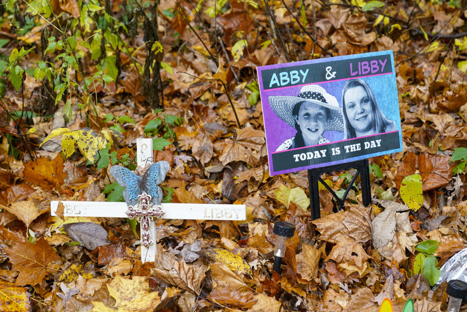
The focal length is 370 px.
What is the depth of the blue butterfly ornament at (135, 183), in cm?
209.8
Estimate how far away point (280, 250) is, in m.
2.13
